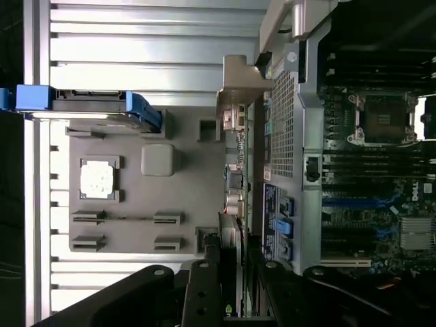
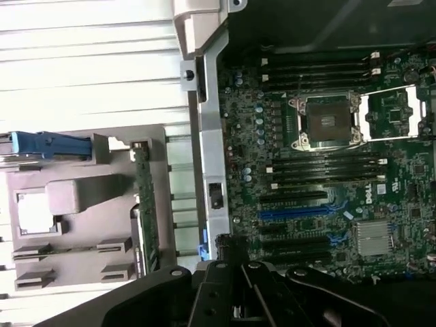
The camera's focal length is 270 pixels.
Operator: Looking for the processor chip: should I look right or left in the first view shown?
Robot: left
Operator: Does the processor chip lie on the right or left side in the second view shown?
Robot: right
